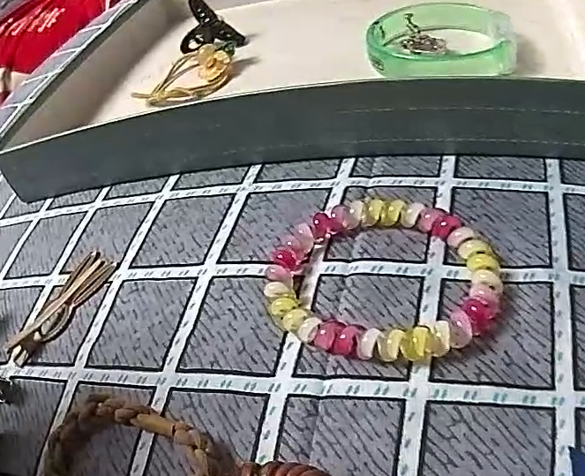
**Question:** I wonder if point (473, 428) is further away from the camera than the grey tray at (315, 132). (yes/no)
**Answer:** no

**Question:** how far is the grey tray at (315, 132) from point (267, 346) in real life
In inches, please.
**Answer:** 3.5 in

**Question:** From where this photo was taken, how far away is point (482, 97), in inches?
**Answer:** 7.1 in

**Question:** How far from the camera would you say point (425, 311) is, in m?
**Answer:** 0.153 m

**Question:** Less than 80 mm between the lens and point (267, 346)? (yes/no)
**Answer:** no

